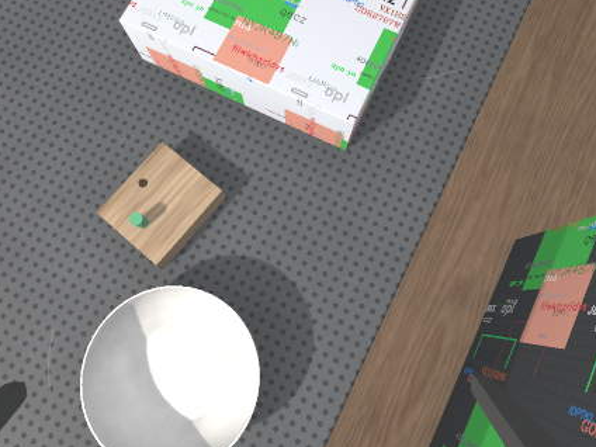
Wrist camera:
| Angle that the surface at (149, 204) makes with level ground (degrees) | 0 deg |
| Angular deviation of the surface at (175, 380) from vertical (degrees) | 90 deg |
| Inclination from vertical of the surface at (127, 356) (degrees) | 57 deg |
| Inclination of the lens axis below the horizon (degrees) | 79 deg |
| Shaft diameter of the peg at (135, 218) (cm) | 1 cm |
